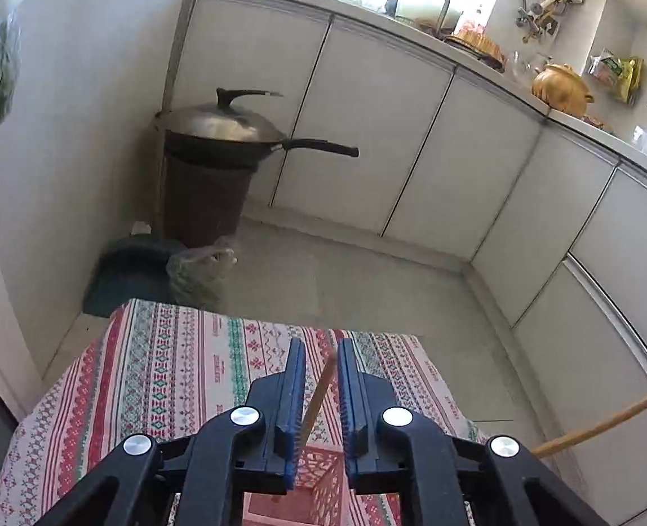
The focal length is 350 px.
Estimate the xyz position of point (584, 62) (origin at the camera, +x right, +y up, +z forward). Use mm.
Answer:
(1185, 911, 1039)

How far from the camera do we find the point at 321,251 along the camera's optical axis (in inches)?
47.43

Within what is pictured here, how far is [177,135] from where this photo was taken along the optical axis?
2.226 feet

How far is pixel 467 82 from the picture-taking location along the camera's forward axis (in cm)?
92.4

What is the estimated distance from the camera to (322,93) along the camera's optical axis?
93.8cm

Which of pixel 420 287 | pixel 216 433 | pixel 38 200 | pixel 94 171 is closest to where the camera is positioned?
pixel 216 433

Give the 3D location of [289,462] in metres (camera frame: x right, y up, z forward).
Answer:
(-0.007, -0.042, 0.064)

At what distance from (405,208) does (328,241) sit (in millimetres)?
300

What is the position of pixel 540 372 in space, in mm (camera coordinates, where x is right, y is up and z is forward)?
(642, -323, 848)

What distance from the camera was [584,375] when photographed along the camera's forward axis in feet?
2.242

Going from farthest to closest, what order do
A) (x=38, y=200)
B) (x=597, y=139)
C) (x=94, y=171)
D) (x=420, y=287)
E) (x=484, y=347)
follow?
(x=420, y=287), (x=484, y=347), (x=597, y=139), (x=94, y=171), (x=38, y=200)

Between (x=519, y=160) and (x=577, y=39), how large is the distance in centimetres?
86.4

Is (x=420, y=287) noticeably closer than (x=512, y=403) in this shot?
No

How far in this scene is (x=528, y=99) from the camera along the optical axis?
36.71 inches

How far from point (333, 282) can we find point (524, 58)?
146.2 centimetres

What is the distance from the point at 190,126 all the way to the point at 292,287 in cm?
52.7

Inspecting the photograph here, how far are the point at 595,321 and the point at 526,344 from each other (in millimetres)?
274

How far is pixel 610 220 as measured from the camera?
2.281 feet

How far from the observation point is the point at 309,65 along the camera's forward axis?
88.6 centimetres

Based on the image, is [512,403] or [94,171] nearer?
[94,171]

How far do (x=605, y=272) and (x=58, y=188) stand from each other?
1.236m

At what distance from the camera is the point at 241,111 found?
2.624ft

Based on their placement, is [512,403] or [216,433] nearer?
[216,433]
